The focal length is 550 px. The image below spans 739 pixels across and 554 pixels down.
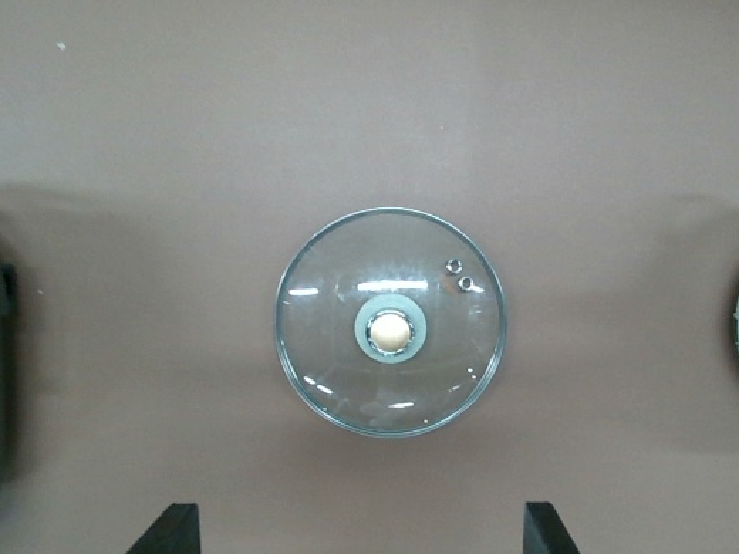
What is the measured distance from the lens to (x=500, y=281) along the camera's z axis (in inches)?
22.22

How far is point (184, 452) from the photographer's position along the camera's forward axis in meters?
0.589

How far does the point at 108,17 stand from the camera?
0.565 meters

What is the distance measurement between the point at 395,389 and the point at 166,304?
254 millimetres

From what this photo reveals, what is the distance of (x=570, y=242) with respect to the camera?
55.8 centimetres

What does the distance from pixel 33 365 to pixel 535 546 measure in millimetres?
604

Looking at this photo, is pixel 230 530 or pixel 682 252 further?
pixel 230 530

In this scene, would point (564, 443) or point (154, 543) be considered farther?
point (564, 443)

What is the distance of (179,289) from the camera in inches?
22.78

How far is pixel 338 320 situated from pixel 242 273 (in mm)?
110

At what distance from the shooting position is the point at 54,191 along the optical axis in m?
0.578

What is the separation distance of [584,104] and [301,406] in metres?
0.424

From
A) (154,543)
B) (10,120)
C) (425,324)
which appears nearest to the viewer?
(154,543)

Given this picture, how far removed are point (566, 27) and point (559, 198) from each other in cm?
16.6

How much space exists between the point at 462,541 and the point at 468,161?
407 millimetres

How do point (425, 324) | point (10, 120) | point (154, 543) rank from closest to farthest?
point (154, 543), point (425, 324), point (10, 120)

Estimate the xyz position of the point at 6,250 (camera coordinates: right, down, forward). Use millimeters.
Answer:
(-372, -26, 583)

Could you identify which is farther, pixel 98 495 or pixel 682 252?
pixel 98 495

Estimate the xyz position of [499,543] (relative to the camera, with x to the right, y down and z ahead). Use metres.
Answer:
(0.143, 0.292, 0.580)

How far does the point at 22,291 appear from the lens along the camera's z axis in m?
0.585

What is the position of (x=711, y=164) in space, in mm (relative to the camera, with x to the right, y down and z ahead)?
(348, -115, 547)

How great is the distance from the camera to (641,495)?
570mm

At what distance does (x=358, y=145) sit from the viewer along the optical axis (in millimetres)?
562
